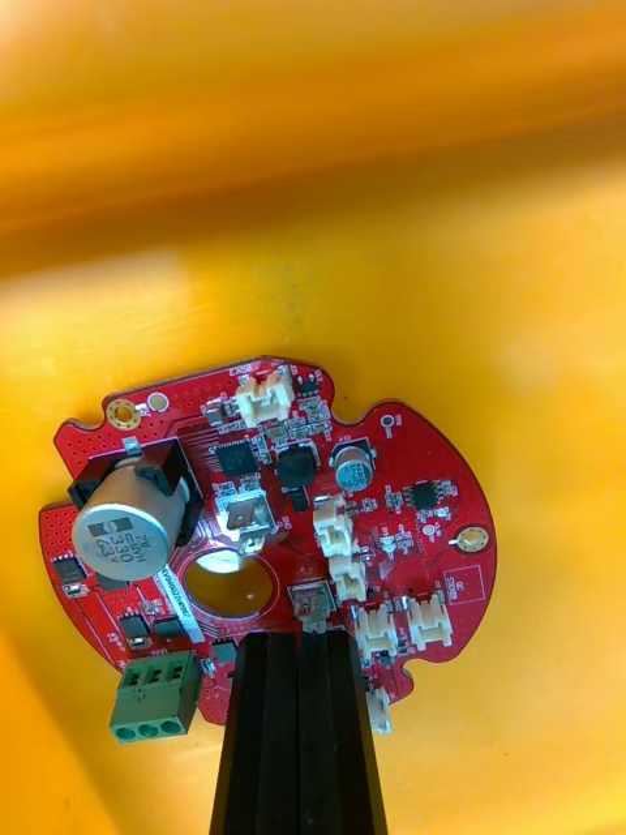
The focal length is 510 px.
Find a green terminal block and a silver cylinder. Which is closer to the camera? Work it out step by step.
Green terminal block: at (155, 696), depth ≈ 10.8 cm
Silver cylinder: at (128, 522), depth ≈ 8.1 cm
Comparison: 8.1 < 10.8
Closer: silver cylinder
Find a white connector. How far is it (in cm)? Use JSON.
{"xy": [266, 392], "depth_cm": 9.0}
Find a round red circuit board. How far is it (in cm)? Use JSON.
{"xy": [393, 522], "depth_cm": 10.4}
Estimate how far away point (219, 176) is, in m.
0.084
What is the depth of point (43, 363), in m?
0.092
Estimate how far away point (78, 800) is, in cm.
13.6
